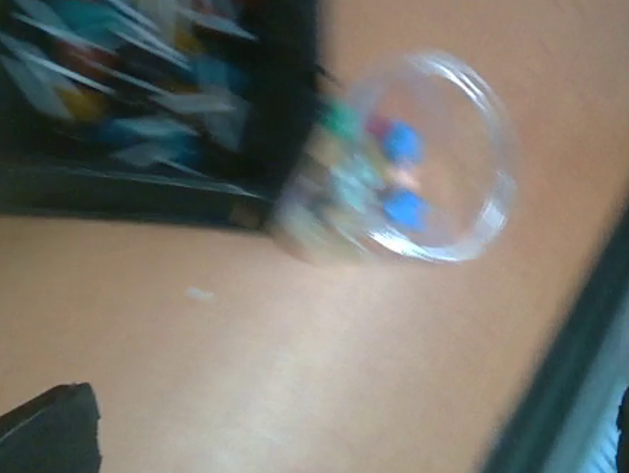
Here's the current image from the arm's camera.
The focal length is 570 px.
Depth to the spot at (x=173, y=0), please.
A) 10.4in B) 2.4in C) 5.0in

A

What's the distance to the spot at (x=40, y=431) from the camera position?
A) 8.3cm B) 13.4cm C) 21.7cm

A

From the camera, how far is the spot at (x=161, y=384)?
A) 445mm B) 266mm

B

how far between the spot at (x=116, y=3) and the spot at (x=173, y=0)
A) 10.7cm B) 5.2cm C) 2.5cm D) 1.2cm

C

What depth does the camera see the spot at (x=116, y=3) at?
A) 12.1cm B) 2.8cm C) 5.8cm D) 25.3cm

D

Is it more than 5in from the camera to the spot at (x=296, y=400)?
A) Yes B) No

A

